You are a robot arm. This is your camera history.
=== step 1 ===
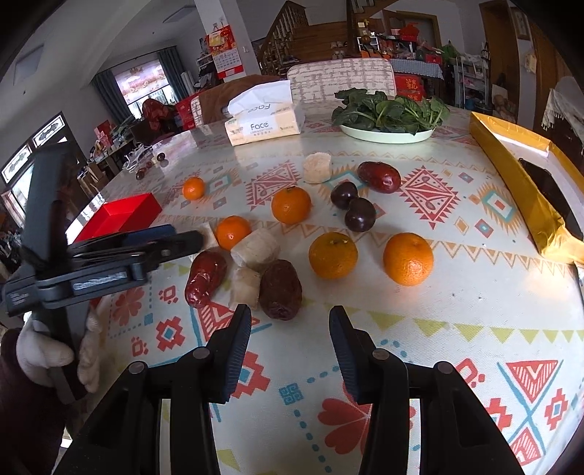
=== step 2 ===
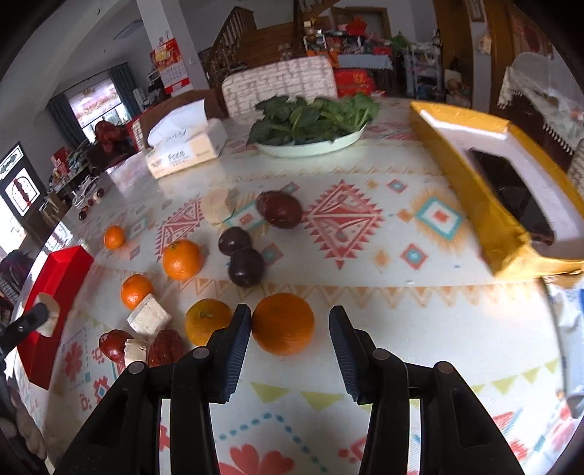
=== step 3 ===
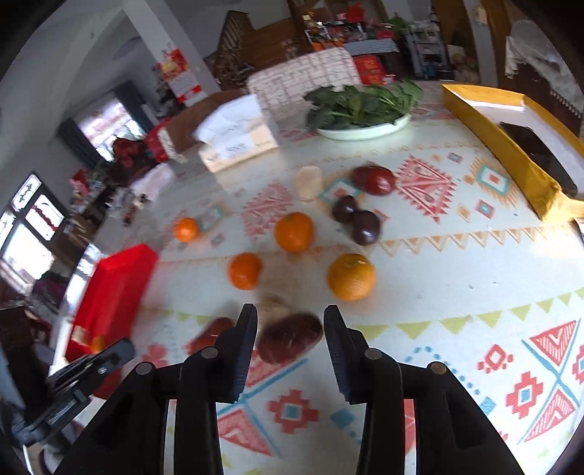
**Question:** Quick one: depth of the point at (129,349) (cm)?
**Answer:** 14.5 cm.

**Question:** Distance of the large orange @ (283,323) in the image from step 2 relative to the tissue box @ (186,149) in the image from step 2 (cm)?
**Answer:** 33.9 cm.

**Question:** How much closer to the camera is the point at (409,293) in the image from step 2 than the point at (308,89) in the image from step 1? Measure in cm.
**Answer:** 55.9 cm.

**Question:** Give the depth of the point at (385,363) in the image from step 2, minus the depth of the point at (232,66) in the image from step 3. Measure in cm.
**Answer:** -251.2 cm.

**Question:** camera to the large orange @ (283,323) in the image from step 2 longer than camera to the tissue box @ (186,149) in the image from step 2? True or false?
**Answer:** False.

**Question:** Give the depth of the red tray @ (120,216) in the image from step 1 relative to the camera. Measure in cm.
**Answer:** 35.7 cm.

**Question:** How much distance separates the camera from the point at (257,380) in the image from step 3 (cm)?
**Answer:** 14.7 cm.

